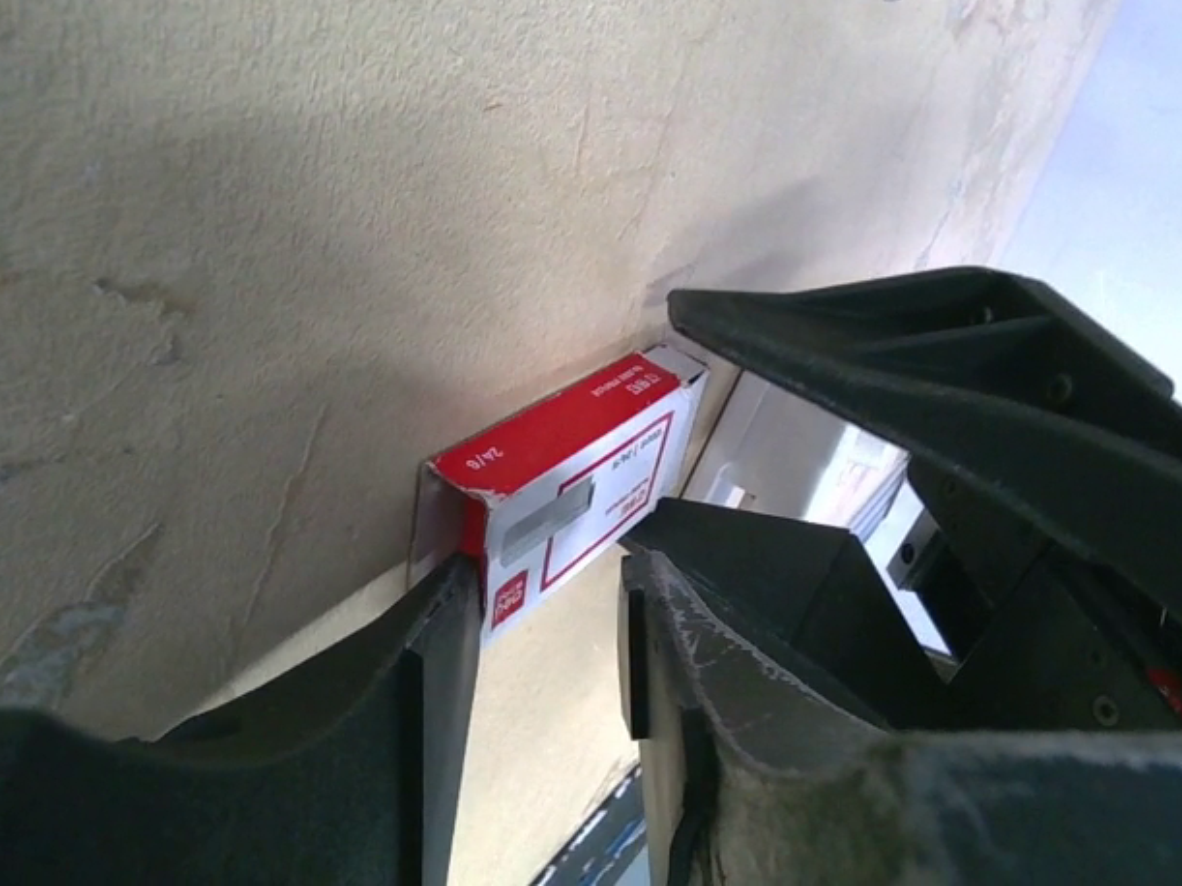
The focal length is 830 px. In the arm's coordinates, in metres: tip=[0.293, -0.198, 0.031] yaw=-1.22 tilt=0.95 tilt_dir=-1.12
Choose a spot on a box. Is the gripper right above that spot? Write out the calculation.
Box: pixel (538, 490)
Spot straight below the gripper: (522, 547)
Error right in the picture ≈ 0.006 m
Error up in the picture ≈ 0.010 m
Picture right, in the arm's axes = (cos(yaw), sin(yaw)) = (cos(-1.22), sin(-1.22)) = (0.344, -0.939)
Picture up, in the arm's axes = (-sin(yaw), cos(yaw)) = (0.939, 0.344)
Move = error right · picture right + error up · picture up = 0.006 · (0.344, -0.939) + 0.010 · (0.939, 0.344) = (0.011, -0.002) m
New position = tip + move = (0.293, -0.198) + (0.011, -0.002) = (0.304, -0.200) m
Distance to move = √(0.011² + (-0.002)²) = 0.011 m
Lined up (within 0.02 m)? 0.011 < 0.02, so yes
